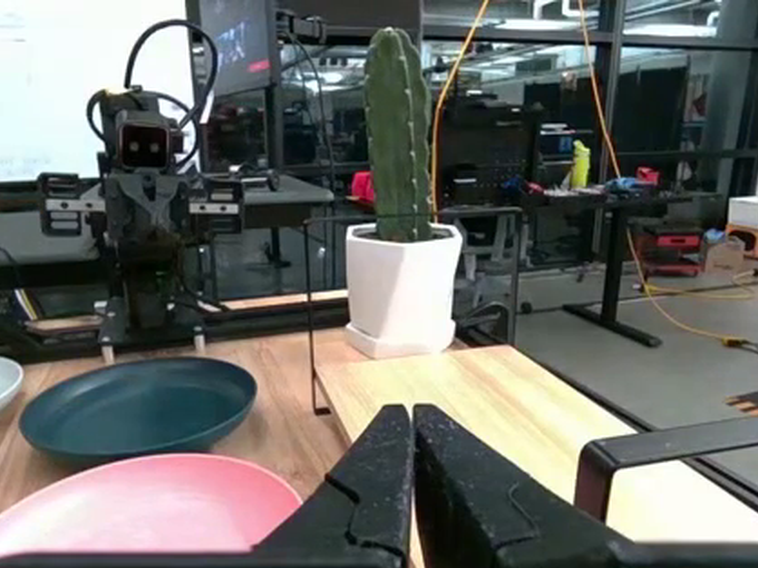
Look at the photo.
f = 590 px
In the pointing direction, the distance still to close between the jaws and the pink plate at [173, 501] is 25.7 centimetres.
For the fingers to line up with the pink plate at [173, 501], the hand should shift 14.2 centimetres left.
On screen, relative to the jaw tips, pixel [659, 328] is higher.
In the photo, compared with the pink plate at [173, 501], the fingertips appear higher.
